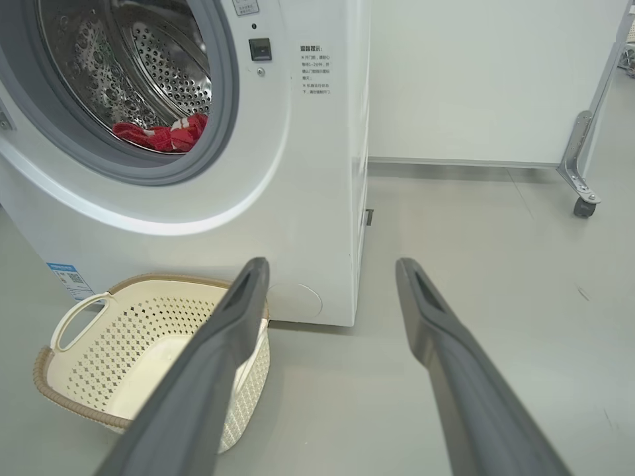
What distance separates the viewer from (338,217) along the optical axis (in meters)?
0.43

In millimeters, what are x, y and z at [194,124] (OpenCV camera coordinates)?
(-181, -166, 488)

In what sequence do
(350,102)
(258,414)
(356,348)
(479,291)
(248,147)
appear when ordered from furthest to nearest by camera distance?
(479,291)
(356,348)
(258,414)
(248,147)
(350,102)

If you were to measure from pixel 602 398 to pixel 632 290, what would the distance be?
298mm

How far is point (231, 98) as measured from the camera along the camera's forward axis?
373 millimetres

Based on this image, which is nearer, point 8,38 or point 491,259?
point 8,38

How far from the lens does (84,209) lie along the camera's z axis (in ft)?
1.61

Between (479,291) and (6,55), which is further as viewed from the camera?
(479,291)

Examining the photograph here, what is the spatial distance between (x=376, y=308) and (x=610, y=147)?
1.19 meters

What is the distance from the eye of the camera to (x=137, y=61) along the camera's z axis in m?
0.70

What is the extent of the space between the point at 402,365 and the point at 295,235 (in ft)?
0.94

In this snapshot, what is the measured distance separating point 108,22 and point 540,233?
1046mm

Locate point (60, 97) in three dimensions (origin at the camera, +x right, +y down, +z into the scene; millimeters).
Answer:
(-362, -198, 462)

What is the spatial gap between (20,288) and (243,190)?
0.69 m

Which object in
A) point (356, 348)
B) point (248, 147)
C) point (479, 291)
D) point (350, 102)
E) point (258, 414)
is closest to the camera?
point (350, 102)

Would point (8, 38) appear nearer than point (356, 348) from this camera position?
Yes

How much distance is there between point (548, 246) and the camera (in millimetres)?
752

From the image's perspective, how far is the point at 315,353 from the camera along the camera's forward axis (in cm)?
55.6

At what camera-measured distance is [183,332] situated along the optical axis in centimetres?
57.8

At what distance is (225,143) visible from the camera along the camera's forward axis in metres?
0.41

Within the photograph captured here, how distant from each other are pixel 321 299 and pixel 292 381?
5.58 inches

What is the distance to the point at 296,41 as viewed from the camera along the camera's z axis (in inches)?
12.59

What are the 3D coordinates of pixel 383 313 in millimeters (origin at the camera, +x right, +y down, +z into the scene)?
(126, 144, 621)
